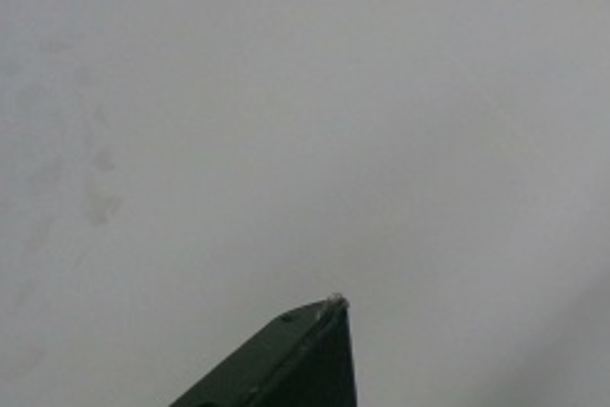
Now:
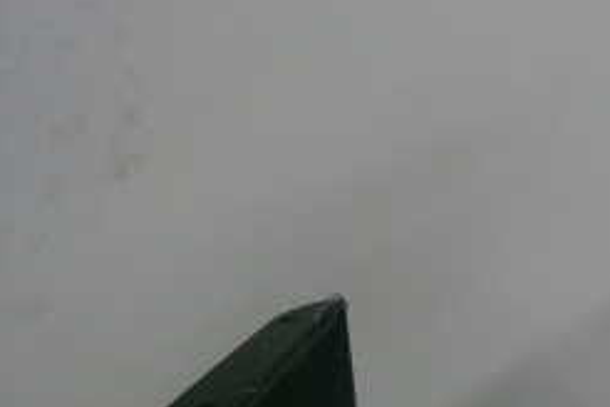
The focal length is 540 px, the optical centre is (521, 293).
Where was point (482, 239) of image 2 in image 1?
[458, 259]
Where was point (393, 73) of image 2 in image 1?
[359, 94]
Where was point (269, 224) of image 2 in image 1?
[248, 259]
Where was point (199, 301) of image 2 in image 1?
[187, 342]
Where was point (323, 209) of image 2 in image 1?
[300, 240]
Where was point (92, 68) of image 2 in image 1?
[62, 111]
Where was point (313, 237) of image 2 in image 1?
[292, 269]
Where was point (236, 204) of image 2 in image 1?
[215, 241]
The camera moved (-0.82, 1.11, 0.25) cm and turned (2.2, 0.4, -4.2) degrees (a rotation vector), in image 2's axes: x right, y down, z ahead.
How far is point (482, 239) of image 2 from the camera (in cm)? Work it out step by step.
Match in image 1: (458, 259)
Lens distortion: small
Without the rotation = (458, 259) rotated by (-2.2, -0.4, 4.2) degrees = (456, 275)
Disparity in y = 275 − 239 = 36 px
Pixels from centre = 275 − 293 = -18 px
Depth = (focal length × move down − pixels from centre × move ahead) ÷ disparity = (540 × 1.11 − (-18) × 0.25) ÷ 36 = (599.4 − (-4.5)) ÷ 36 = 603.9 ÷ 36 = 16.8 cm
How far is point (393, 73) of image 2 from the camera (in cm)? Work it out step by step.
Match in image 1: (359, 94)
Lens distortion: small
Without the rotation = (359, 94) rotated by (-2.2, -0.4, 4.2) degrees = (371, 106)
Disparity in y = 106 − 73 = 33 px
Pixels from centre = 106 − 293 = -187 px
Depth = (focal length × move down − pixels from centre × move ahead) ÷ disparity = (540 × 1.11 − (-187) × 0.25) ÷ 33 = (599.4 − (-46.75)) ÷ 33 = 646.15 ÷ 33 = 19.6 cm
